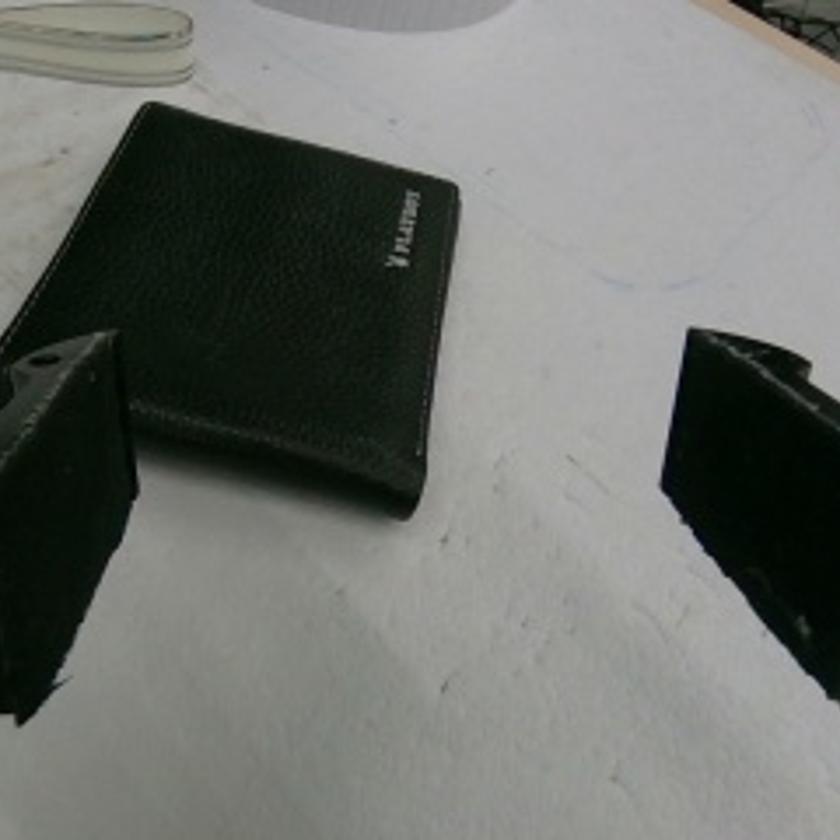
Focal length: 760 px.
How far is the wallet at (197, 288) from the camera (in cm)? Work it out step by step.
Physical size ≈ 9.4 cm
Edges: (56, 256), (438, 345)
Size in the image = √((438 - 56)² + (345 - 256)²) = 392 px
Depth = focal length × physical size / size in the image = 760 × 9.4 / 392 = 18.2 cm
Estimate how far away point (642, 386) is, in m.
0.208
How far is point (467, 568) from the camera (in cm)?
16.8
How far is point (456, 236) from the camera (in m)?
0.231
